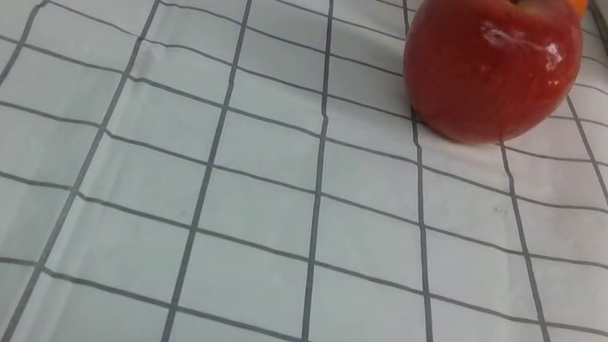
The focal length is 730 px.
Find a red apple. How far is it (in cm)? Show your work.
Pixel: (492, 56)
Endpoints: (408, 33), (574, 82)
Span in the image = sqrt((574 - 408)^2 + (82 - 33)^2) = 173 px
Real span ≈ 7.7 cm
Distance from the camera = focal length * real span / span in the image = 730 * 7.7 / 173 = 32.5 cm
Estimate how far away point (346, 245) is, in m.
0.290
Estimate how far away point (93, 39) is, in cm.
33.7
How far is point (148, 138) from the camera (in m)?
0.298
